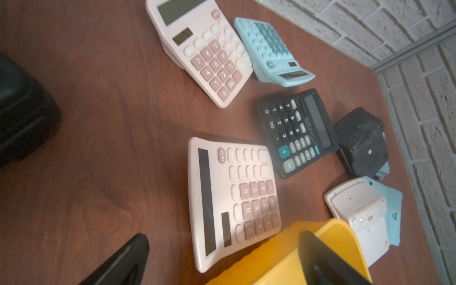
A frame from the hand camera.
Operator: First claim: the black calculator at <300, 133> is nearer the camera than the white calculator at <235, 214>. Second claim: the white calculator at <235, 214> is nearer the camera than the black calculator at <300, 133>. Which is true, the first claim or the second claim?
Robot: the second claim
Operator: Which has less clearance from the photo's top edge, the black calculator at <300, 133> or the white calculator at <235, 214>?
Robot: the black calculator
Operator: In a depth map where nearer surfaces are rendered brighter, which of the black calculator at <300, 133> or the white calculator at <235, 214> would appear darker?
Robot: the black calculator
